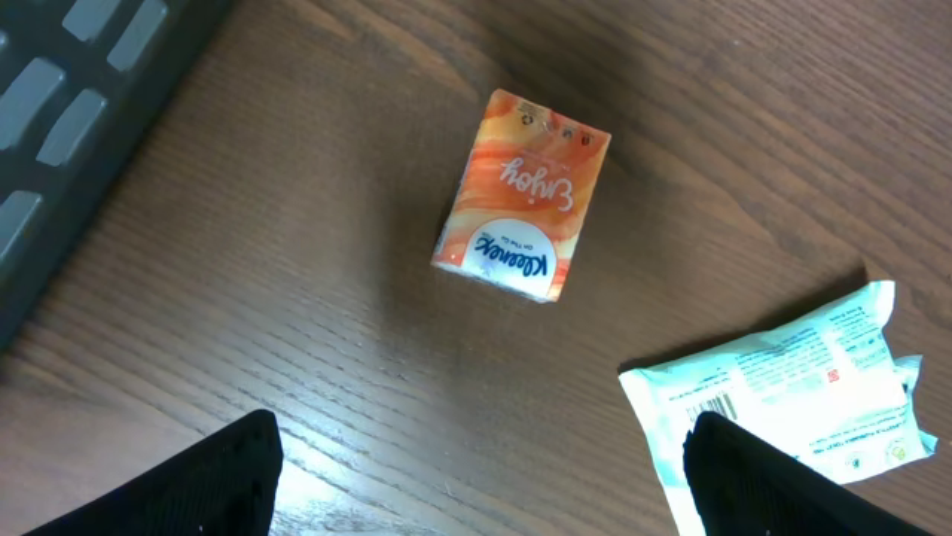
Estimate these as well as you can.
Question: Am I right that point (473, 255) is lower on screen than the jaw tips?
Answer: No

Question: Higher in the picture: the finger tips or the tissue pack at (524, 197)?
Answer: The tissue pack at (524, 197)

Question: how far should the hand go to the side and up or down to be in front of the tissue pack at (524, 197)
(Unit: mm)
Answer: Right 18 mm; up 13 mm

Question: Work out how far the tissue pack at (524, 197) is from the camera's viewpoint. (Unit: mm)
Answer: About 192 mm

